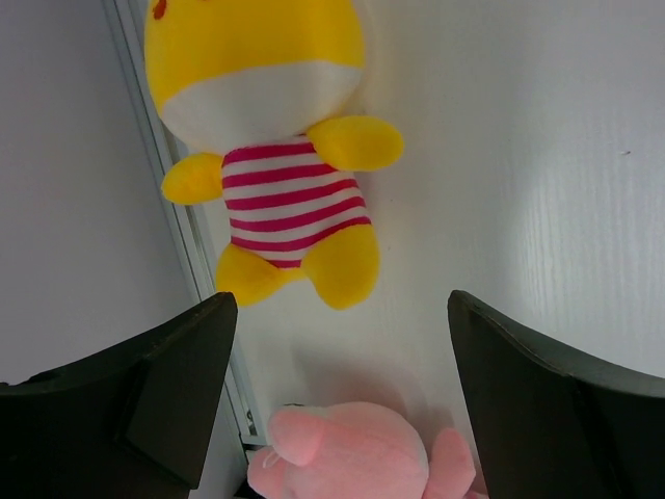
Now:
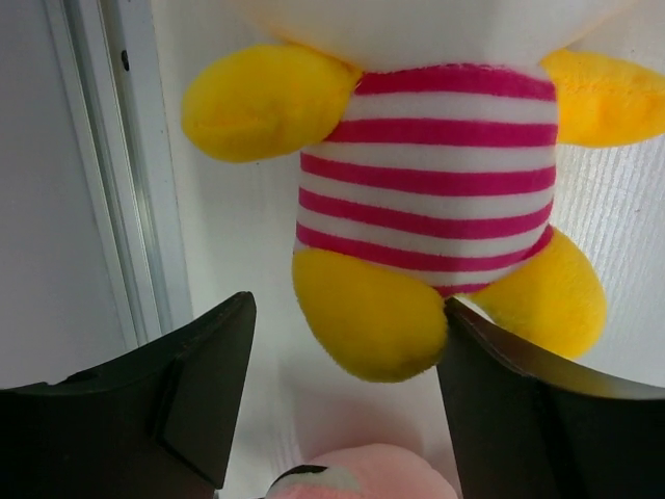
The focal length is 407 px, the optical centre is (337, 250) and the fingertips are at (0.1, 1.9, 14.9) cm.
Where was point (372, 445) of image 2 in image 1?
[356, 402]
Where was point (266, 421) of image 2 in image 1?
[289, 392]
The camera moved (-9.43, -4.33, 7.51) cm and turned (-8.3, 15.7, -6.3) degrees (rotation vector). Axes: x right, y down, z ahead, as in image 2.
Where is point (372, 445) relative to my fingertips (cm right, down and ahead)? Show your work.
Same point in image 1: (356, 402)
Lens distortion: small
With the camera's turn undone = (356, 402) rotated by (8.3, -15.7, 6.3) degrees = (231, 336)
Disparity in x = 231 - 372 = -141 px
Pixels from centre = 231 - 337 = -106 px
Depth = (focal length · move right - pixels from centre · move ahead) / disparity = (407 · (-9.43) - (-106) · 7.51) / (-141) = (-3838.01 - (-796.06)) / (-141) = -3041.95 / (-141) = 21.6 cm
Right of the camera = (x - centre x) · depth / focal length = (372 - 337) · 21.6 / 407 = 1.9 cm
Down from the camera = (y - centre y) · depth / focal length = (445 - 250) · 21.6 / 407 = 10.3 cm
Offset = (right, down, depth) - fingertips = (1.9, 10.3, 21.6) - (0.1, 1.9, 14.9) = (1.8, 8.4, 6.7) cm
If I closed now, would that point be between the fingertips? no
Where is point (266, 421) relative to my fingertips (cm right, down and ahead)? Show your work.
Same point in image 1: (289, 392)
Lens distortion: small
With the camera's turn undone = (289, 392) rotated by (8.3, -15.7, 6.3) degrees = (160, 324)
Disparity in x = 160 - 266 = -106 px
Pixels from centre = 160 - 337 = -177 px
Depth = (focal length · move right - pixels from centre · move ahead) / disparity = (407 · (-9.43) - (-177) · 7.51) / (-106) = (-3838.01 - (-1329.27)) / (-106) = -2508.74 / (-106) = 23.7 cm
Right of the camera = (x - centre x) · depth / focal length = (266 - 337) · 23.7 / 407 = -4.1 cm
Down from the camera = (y - centre y) · depth / focal length = (421 - 250) · 23.7 / 407 = 10.0 cm
Offset = (right, down, depth) - fingertips = (-4.1, 10.0, 23.7) - (0.1, 1.9, 14.9) = (-4.2, 8.1, 8.8) cm
If I closed now, would that point be between the fingertips? no
